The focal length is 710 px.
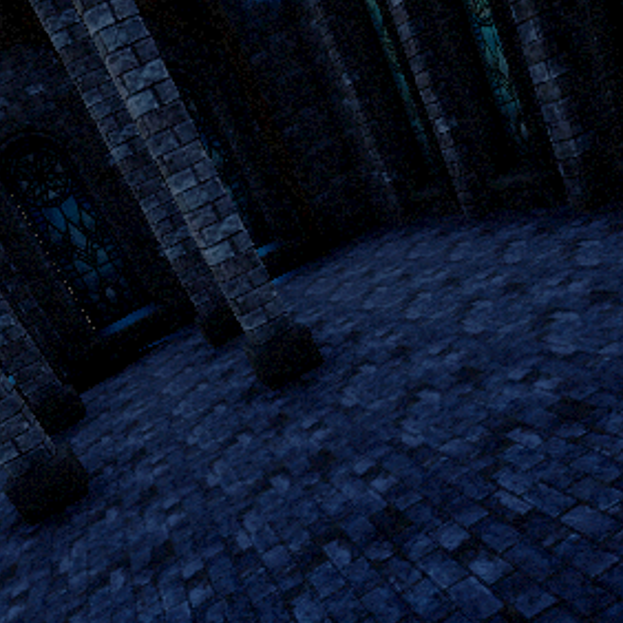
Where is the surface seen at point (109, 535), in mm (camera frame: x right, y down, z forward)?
(-1855, 2094, 6394)

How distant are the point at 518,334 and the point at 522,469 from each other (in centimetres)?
241

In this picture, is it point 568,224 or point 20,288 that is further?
point 20,288

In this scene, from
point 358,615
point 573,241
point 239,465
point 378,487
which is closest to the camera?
point 358,615

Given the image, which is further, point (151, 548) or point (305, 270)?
point (305, 270)

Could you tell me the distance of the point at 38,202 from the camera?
15.2 metres

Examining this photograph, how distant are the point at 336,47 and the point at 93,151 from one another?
202 inches

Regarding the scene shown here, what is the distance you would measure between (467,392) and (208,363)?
20.3ft

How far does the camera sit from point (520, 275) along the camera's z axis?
8.23 metres

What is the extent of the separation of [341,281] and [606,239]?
17.6ft

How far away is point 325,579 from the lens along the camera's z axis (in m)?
4.12

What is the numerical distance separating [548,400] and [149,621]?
3223 mm

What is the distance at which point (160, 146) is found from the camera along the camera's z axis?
789cm

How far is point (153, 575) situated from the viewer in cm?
523

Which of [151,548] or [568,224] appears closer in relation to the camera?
[151,548]

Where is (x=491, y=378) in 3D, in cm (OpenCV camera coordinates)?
(152, 59, 584)

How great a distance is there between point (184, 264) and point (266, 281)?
401 centimetres

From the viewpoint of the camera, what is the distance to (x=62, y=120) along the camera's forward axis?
48.8 ft

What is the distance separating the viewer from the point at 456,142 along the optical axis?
12.1m

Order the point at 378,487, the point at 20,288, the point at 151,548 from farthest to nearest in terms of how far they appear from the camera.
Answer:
the point at 20,288, the point at 151,548, the point at 378,487

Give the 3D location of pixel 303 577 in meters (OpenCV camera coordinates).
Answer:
(-0.05, 1.69, 4.26)

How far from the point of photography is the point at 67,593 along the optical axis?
563cm

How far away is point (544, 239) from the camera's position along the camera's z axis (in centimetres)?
918
